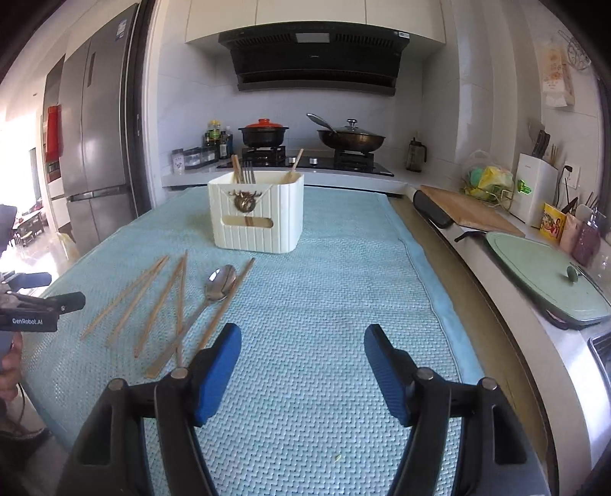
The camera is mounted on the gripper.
In this image, the depth of point (354, 213) is roughly 61.6 cm.
The camera sees point (488, 212) at a depth of 47.3 cm.
Of point (222, 86) and point (283, 342), the lower depth value goes to point (283, 342).
Point (422, 235) appears at a camera distance of 51.3 cm.
